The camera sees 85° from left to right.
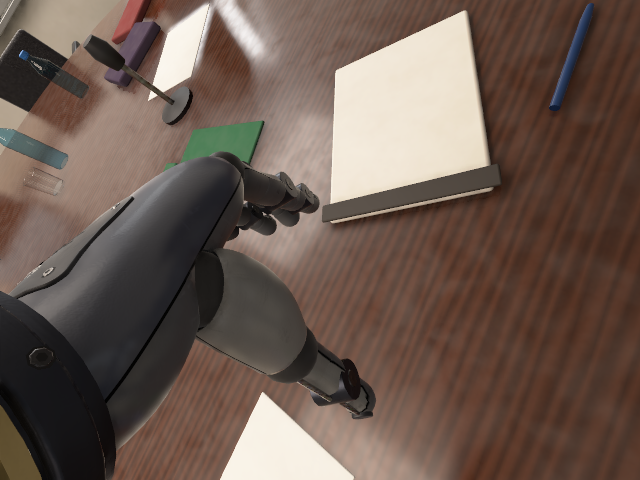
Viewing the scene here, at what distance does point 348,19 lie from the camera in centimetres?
71.2

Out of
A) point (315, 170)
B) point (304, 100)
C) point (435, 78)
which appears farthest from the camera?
point (304, 100)

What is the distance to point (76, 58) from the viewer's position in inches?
73.18

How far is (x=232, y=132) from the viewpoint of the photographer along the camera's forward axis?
2.608 feet

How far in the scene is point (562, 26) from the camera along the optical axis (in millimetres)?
462

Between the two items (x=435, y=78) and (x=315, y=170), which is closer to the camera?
(x=435, y=78)

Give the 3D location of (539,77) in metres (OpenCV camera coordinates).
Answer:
(0.289, -0.214, 0.457)

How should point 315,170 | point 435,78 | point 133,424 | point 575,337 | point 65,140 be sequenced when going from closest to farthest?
point 133,424, point 575,337, point 435,78, point 315,170, point 65,140

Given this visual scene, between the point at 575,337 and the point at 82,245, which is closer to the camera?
the point at 82,245

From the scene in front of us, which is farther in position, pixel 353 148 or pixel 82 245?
pixel 353 148

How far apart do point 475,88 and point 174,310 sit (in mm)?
532

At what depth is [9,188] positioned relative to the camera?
173.9 centimetres

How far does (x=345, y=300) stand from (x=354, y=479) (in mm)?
219

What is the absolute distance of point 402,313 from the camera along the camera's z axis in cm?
45.4

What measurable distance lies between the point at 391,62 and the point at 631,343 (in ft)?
1.672

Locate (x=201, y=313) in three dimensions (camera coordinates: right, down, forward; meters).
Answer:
(-0.032, 0.020, 0.094)

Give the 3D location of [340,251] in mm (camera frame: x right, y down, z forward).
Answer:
(32, 18, 538)

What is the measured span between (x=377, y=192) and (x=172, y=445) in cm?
54.8

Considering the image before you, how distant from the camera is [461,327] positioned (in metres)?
0.410

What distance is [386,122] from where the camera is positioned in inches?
21.88

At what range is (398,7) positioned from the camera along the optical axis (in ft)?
2.112

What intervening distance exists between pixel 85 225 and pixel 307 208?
1.143 m

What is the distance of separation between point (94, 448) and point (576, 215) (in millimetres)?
461
